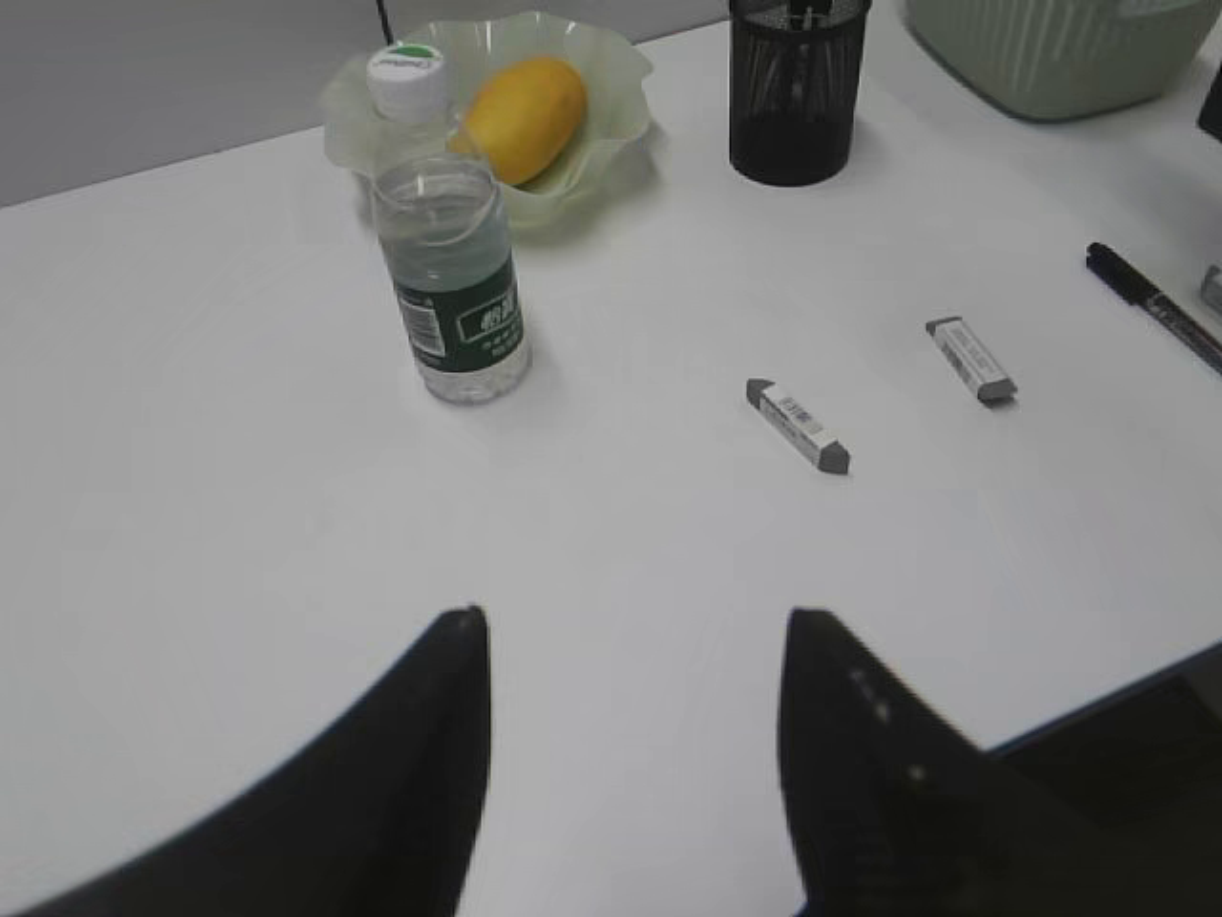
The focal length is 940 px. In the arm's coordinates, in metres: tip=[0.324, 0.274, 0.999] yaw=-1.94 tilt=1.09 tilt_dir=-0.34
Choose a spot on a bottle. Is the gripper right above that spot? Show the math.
Bottle: pixel (440, 209)
Where the gripper would land: below the picture
Error right in the picture: about -0.086 m
Error up in the picture: about 0.286 m
Picture right, in the arm's axes = (cos(yaw), sin(yaw)) = (cos(-1.94), sin(-1.94)) = (-0.361, -0.933)
Picture up, in the arm's axes = (-sin(yaw), cos(yaw)) = (0.933, -0.361)
Move = error right * picture right + error up * picture up = -0.086 * (-0.361, -0.933) + 0.286 * (0.933, -0.361) = (0.298, -0.023) m
Goal = tip + move = (0.324, 0.274) + (0.298, -0.023) = (0.622, 0.251) m
Length of the move = sqrt(0.298^2 + (-0.023)^2) = 0.299 m
Lined up (within 0.02 m)? 0.299 >= 0.02, so no
